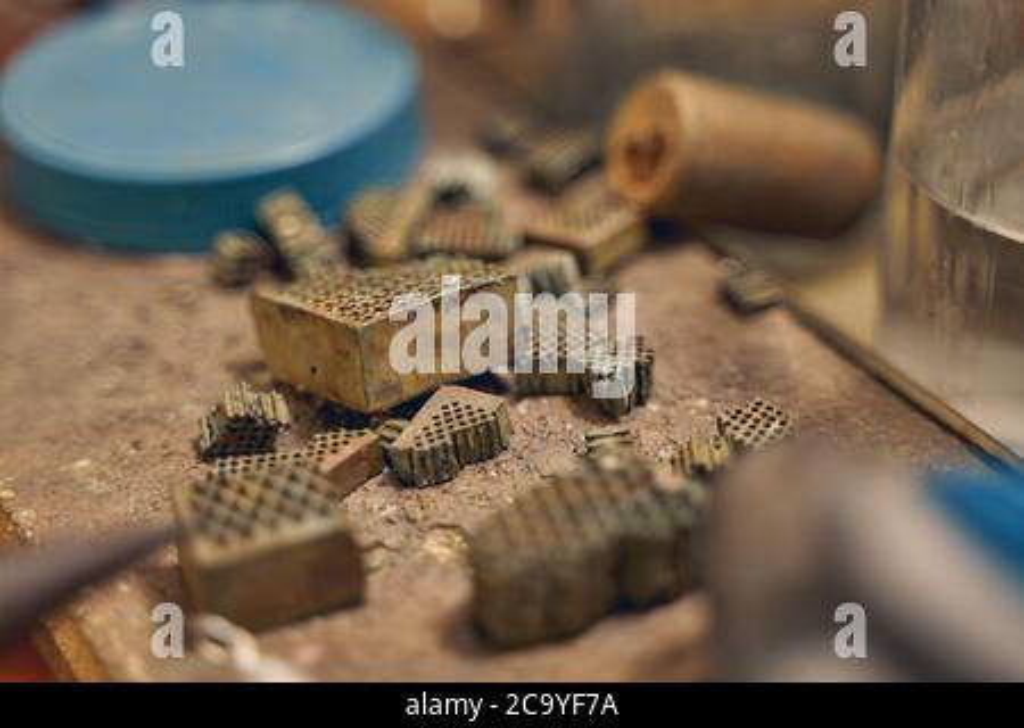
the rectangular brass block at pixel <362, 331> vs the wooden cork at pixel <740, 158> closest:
the rectangular brass block
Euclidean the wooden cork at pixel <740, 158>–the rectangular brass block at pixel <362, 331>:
3 in
